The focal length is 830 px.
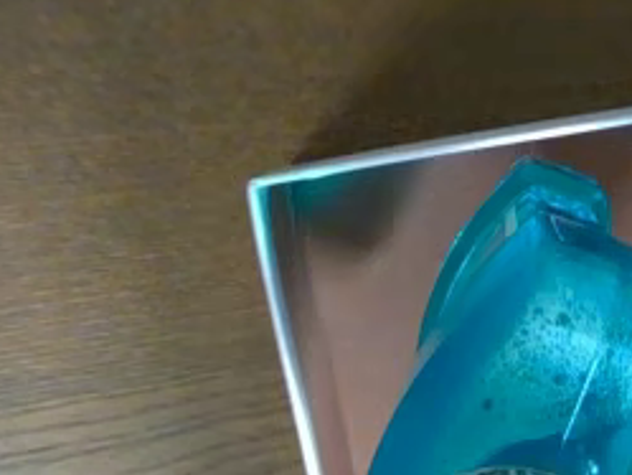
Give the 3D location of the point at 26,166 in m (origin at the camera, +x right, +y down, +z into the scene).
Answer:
(-0.086, -0.021, 0.283)

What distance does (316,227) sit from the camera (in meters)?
0.278

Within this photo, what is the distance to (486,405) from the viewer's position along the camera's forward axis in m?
0.105

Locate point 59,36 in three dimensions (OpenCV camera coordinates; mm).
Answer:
(-74, -60, 278)

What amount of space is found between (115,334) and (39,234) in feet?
0.125

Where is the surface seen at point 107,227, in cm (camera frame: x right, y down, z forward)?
(-6.3, -0.3, 28.3)

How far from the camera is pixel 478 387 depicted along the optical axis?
0.353ft

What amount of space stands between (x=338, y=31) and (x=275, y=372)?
113 mm

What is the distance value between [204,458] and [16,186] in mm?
104

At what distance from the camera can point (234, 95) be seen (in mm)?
276

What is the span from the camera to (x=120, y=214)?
0.927 ft

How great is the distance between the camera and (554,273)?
11.0 cm

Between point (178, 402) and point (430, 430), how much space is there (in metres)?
0.187

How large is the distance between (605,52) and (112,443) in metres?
0.209

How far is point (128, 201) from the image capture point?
0.925 feet

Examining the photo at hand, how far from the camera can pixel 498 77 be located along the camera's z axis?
26.9 centimetres

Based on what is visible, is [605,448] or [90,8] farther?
[90,8]

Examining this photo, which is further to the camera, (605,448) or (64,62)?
(64,62)

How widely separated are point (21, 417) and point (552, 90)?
0.203 meters

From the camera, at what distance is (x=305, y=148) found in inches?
10.87
